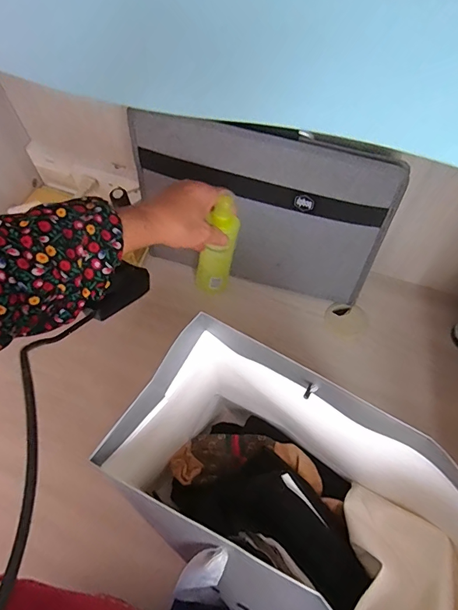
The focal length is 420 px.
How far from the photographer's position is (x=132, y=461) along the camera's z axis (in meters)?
0.36

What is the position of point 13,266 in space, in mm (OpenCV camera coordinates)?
(-159, -29, 310)

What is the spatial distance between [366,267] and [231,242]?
0.18 meters

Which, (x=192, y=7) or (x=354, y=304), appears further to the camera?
(x=354, y=304)

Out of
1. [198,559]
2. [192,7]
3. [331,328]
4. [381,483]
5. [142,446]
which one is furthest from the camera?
[331,328]

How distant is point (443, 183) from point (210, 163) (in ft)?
0.86

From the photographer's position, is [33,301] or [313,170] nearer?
[33,301]

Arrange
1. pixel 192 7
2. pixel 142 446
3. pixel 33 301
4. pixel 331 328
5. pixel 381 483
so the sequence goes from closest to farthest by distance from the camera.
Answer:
pixel 192 7 → pixel 33 301 → pixel 142 446 → pixel 381 483 → pixel 331 328

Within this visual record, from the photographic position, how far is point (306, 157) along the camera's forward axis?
439mm

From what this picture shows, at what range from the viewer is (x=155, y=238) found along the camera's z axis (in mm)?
400

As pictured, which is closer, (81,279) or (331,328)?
(81,279)

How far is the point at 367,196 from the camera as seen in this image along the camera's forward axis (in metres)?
0.45

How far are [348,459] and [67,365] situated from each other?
0.38m

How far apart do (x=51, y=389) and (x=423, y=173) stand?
1.731ft

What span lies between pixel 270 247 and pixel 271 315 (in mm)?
110

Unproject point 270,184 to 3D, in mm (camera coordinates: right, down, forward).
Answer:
(48, -139, 485)

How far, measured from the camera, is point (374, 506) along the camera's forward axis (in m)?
0.40

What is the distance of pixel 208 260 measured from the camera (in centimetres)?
55.0

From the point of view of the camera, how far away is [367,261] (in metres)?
0.54

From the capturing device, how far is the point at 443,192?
1.547 feet

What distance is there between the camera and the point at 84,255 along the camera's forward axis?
346mm

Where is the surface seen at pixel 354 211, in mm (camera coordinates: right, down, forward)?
(142, -105, 474)

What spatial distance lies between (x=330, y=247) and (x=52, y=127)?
1.457ft
